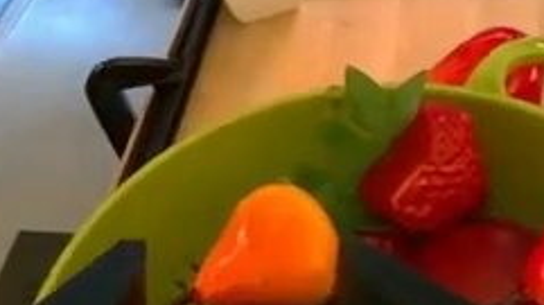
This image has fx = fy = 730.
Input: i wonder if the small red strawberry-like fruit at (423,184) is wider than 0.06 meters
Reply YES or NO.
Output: NO
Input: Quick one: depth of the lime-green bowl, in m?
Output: 0.201
